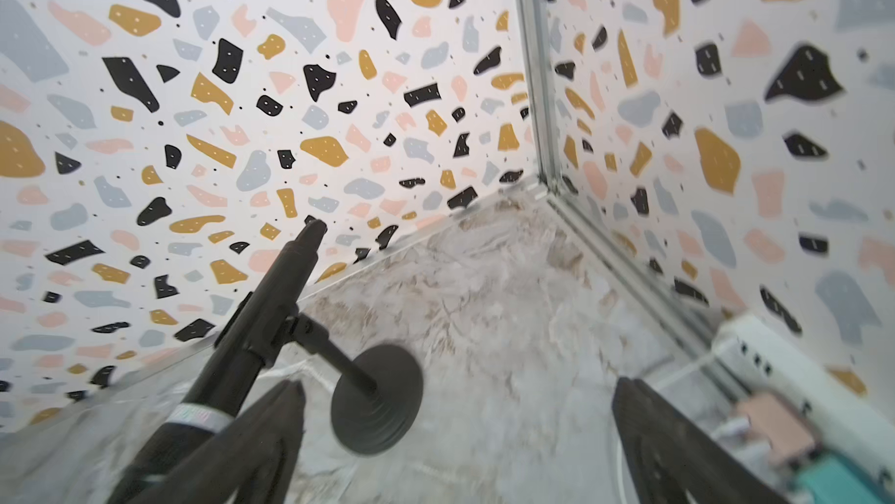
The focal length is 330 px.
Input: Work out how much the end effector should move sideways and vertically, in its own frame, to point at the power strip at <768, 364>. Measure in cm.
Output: right: 27.5 centimeters; down: 16.3 centimeters
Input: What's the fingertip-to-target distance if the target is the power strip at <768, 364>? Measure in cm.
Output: 35.2 centimeters
